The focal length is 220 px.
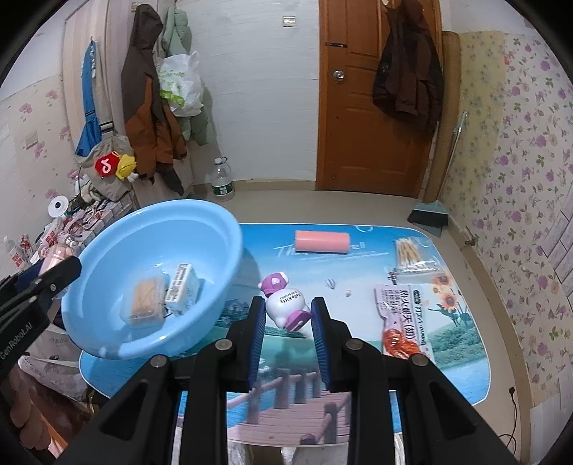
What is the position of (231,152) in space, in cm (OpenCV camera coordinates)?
(-41.2, -69.4, 149.1)

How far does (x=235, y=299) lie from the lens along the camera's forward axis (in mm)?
283

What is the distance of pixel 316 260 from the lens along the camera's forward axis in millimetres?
340

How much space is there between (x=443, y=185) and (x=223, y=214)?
5.317 ft

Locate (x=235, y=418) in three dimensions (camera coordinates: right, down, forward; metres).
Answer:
(-0.052, 0.173, 0.163)

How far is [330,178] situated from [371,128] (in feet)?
1.642

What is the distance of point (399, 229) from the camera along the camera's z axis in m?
0.403

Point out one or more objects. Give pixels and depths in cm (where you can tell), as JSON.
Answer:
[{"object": "snack packet", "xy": [405, 318], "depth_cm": 24.3}, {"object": "small white carton", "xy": [183, 288], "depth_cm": 23.4}, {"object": "wooden door", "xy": [373, 110], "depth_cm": 120.7}, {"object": "pink roll", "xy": [322, 242], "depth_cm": 33.9}, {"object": "dark coat", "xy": [408, 72]}]

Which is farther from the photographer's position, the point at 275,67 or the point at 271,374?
the point at 275,67

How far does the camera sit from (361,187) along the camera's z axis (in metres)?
1.611

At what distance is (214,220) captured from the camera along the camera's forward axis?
284 millimetres

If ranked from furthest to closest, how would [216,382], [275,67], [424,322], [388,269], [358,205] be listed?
[358,205] > [275,67] > [388,269] > [424,322] > [216,382]

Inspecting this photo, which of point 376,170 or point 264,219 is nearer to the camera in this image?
point 264,219

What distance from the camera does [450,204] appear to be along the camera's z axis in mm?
1253

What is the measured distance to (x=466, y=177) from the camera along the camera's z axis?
3.398ft

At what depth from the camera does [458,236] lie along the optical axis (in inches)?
45.13

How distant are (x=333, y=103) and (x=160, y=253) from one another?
140.8 cm

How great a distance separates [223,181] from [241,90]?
0.682 m
